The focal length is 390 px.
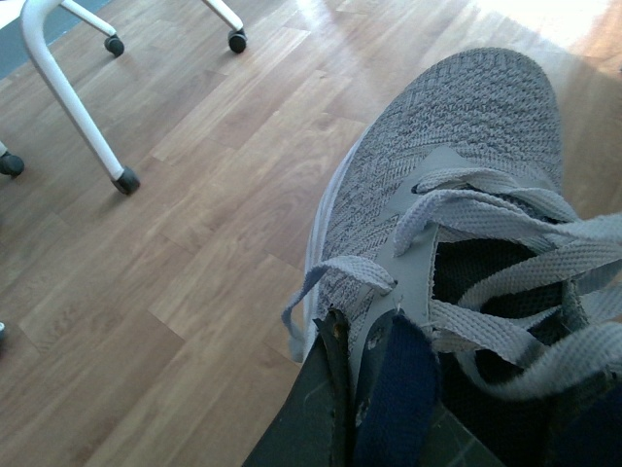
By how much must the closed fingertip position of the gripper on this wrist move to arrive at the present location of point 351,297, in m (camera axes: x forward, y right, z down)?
(0.014, 0.003, -0.004)

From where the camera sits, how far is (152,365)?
2.028 feet

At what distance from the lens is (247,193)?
760 millimetres

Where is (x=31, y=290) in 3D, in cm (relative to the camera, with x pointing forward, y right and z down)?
(77.6, -56.4, 10.3)

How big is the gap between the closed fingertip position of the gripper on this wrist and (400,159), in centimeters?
7.7

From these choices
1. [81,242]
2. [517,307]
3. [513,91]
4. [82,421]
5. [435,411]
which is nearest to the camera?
[435,411]

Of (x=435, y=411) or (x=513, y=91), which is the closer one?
(x=435, y=411)

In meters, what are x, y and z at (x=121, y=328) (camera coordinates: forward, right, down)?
(0.671, -0.328, 0.155)

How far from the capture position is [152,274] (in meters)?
0.71

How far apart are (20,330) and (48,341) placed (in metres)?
0.08

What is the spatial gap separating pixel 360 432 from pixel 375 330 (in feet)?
0.07

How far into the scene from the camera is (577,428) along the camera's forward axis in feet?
0.33

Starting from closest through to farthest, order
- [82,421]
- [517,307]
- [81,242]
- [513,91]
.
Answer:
[517,307] < [513,91] < [82,421] < [81,242]

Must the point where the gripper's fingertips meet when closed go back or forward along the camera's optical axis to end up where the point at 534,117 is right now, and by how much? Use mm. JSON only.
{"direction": "forward", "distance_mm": 42}

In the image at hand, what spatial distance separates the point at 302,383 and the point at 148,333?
2.145 ft

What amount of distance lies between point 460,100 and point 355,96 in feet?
2.43

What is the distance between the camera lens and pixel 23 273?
2.649 ft

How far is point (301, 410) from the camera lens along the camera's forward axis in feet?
0.21

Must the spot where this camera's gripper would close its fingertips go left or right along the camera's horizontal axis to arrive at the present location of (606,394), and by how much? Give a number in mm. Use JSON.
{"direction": "right", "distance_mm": 65}

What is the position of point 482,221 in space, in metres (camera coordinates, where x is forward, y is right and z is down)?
(0.093, 0.041, -0.004)

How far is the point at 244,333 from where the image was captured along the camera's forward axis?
60.3cm

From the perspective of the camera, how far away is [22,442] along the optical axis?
608 millimetres

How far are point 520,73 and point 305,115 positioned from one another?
2.395 ft

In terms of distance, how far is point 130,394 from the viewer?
0.60m

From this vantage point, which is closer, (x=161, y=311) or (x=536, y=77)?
(x=536, y=77)

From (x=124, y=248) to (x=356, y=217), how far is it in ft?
2.47

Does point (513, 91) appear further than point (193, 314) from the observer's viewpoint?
No
